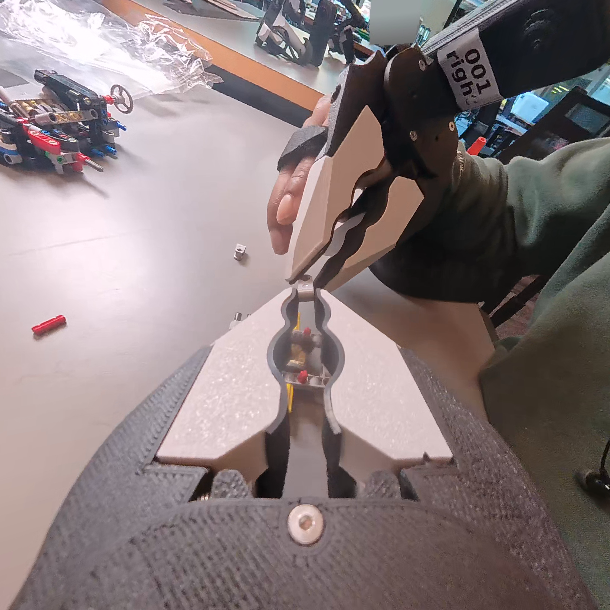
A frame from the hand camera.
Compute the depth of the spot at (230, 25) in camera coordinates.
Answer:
Close to 72.7 centimeters.
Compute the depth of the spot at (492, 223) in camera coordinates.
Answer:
Close to 34.6 centimeters.
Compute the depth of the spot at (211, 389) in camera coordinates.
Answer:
Close to 8.0 centimeters.
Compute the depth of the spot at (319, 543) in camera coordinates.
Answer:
Close to 4.6 centimeters.
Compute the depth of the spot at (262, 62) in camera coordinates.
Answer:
Close to 55.8 centimeters.
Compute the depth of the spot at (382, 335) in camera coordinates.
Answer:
Close to 10.0 centimeters.
